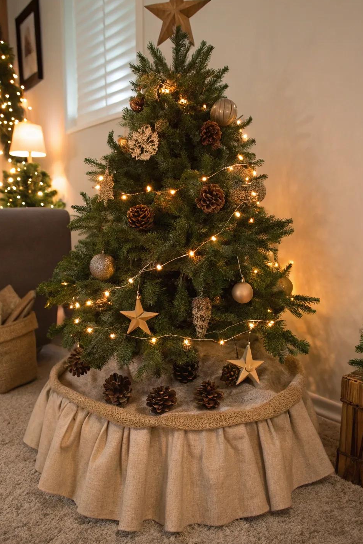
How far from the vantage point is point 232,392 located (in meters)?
1.20

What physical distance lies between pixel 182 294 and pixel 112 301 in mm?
222

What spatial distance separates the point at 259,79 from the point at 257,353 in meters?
1.16

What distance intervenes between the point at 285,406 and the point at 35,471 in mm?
795

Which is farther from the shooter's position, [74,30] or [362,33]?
[74,30]

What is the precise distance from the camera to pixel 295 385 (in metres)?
1.13

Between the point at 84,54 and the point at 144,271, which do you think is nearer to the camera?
the point at 144,271

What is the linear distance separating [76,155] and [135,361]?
6.48 ft

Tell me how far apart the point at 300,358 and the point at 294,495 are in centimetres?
62

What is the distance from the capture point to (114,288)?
1.18m

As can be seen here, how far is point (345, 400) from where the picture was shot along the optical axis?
43.9 inches

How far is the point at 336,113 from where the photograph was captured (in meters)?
1.37

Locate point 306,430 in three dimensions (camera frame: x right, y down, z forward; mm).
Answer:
(364, 463, 1103)

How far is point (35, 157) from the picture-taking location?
126 inches

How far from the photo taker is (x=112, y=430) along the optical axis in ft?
3.31

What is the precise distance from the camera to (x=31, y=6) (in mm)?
3092

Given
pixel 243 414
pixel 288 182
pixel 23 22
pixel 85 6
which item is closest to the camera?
pixel 243 414

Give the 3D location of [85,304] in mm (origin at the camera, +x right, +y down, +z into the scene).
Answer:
(-321, 107, 1254)

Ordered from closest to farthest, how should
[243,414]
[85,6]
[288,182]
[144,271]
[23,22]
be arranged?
1. [243,414]
2. [144,271]
3. [288,182]
4. [85,6]
5. [23,22]

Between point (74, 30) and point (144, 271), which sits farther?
point (74, 30)

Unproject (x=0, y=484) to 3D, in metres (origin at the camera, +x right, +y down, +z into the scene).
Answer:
(-0.53, 0.63, 1.13)

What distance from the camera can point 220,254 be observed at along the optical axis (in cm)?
111

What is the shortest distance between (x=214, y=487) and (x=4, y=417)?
94 cm
